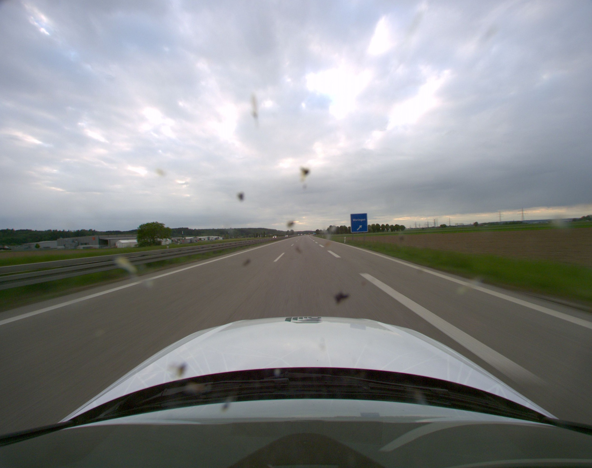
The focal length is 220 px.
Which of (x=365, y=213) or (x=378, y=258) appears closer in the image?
(x=378, y=258)

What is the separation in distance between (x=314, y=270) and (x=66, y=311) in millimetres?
7277

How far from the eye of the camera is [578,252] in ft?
68.2

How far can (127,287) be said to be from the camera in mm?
6850

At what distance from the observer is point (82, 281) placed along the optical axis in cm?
723

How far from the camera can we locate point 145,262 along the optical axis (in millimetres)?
9843

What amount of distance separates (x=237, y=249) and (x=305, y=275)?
54.0ft

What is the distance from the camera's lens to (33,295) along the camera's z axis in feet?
19.7

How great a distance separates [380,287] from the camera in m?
6.30

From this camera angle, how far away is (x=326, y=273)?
8.65 metres

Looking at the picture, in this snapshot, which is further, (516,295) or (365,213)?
(365,213)

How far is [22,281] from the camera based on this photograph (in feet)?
20.2

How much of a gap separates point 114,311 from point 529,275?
34.3 ft

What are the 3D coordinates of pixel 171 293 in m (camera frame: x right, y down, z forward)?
(-3.45, 1.62, 5.94)

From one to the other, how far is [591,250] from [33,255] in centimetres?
5234

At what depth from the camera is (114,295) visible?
594 cm

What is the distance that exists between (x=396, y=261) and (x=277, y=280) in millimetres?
7354

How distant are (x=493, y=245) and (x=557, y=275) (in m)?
32.5

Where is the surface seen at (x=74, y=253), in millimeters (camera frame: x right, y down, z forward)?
(-24137, 2231, 23699)

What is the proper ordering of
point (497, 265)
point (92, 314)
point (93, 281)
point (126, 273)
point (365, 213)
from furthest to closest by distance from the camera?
point (365, 213)
point (126, 273)
point (93, 281)
point (497, 265)
point (92, 314)

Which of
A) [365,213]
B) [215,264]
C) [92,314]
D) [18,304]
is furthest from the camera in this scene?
[365,213]

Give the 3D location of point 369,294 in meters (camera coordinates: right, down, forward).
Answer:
(1.76, 1.54, 5.62)

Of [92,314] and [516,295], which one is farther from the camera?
[516,295]
